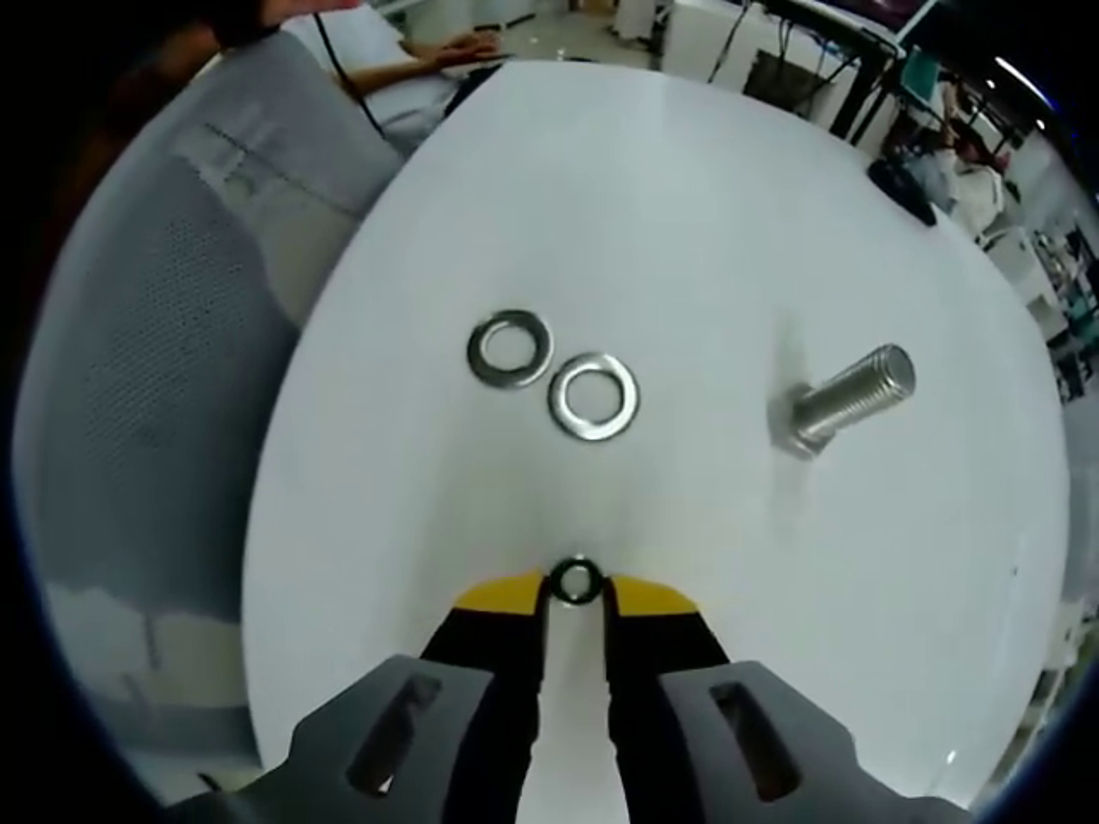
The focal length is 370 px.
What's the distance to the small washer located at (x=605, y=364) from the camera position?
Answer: That's 142 millimeters.
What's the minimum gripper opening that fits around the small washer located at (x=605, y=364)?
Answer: Approximately 35 millimeters.
